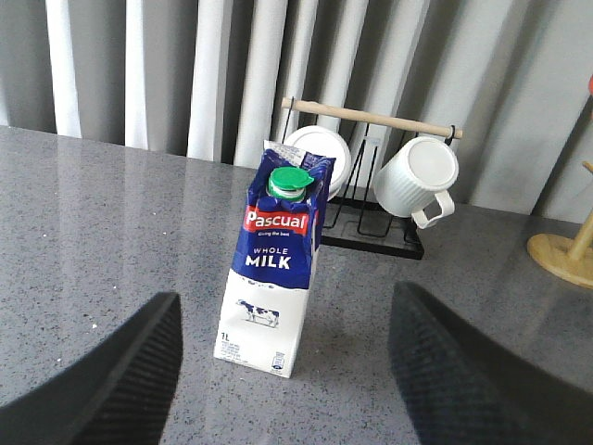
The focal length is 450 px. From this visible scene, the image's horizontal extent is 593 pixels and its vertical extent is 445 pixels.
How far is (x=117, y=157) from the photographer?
0.751 meters

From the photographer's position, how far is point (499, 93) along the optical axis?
2.559ft

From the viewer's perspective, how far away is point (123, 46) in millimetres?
756

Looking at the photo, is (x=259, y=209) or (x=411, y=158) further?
(x=411, y=158)

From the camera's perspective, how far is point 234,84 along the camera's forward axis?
774 millimetres

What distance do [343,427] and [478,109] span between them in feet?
1.929

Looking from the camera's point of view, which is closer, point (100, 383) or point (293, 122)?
point (100, 383)

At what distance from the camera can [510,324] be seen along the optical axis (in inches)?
22.33

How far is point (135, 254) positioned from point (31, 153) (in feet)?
0.997

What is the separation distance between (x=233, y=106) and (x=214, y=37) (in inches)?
4.92

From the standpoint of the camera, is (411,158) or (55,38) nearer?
(411,158)

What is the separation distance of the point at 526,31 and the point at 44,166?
768 mm

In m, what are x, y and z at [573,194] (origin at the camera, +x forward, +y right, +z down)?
(0.849, 0.511, -0.015)

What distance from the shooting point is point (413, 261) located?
647 millimetres

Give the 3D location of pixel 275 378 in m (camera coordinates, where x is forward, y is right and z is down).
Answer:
(0.426, -0.020, 0.165)

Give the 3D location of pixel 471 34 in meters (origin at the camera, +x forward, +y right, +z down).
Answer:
(0.692, 0.263, -0.252)

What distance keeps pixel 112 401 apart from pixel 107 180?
661 mm

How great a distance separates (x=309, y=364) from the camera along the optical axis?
448 mm

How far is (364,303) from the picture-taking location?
546mm

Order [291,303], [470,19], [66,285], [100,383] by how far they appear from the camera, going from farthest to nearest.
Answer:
[470,19] > [66,285] > [291,303] > [100,383]

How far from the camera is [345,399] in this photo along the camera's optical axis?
42.1 centimetres

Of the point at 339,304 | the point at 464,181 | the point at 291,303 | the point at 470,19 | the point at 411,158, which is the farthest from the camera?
the point at 464,181

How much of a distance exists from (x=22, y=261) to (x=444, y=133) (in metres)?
0.537
